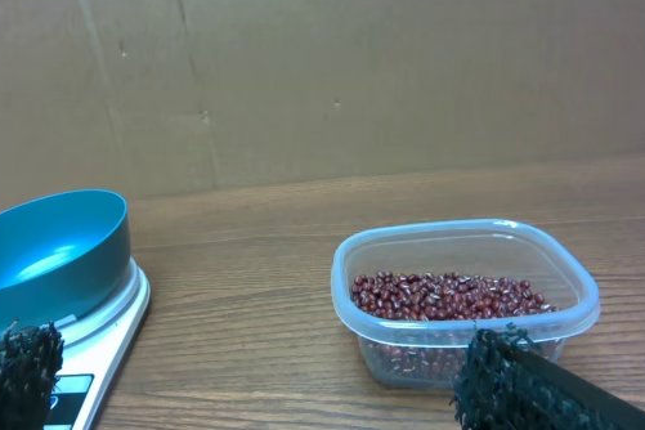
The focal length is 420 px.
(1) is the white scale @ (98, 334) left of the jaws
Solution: Yes.
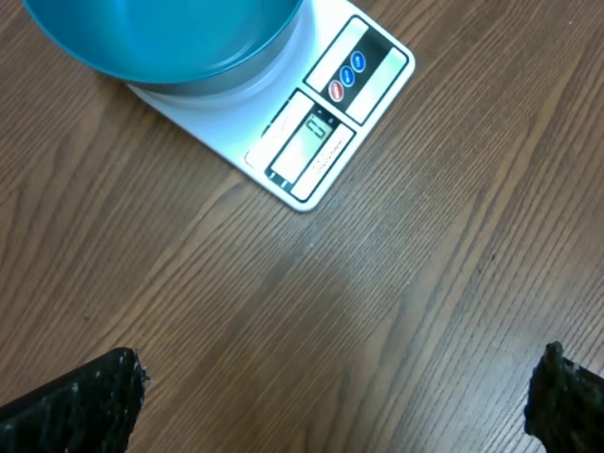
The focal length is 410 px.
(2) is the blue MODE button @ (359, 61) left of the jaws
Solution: No.
